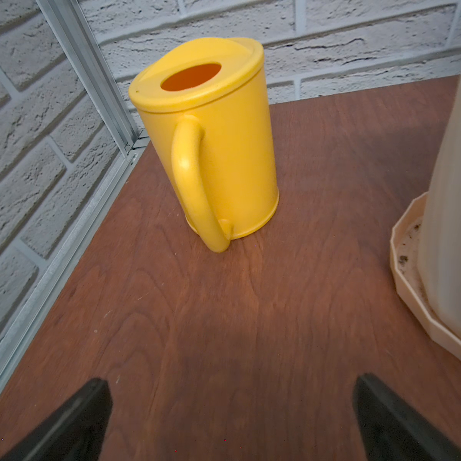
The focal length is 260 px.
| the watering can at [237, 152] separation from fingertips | 0.13 metres. |
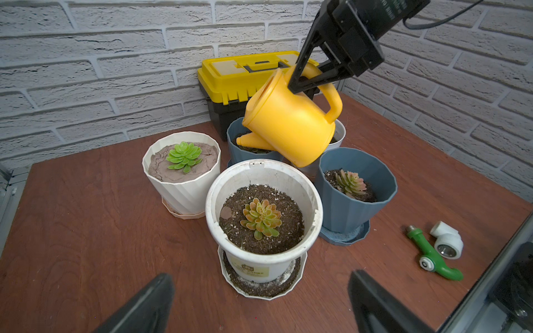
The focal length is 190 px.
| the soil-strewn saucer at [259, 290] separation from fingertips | 0.25 metres. |
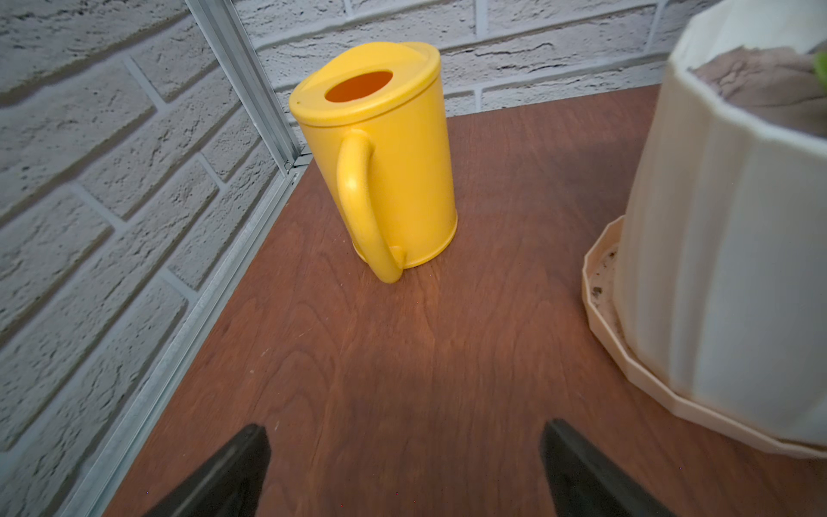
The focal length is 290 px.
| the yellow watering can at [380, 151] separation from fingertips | 0.15 metres. |
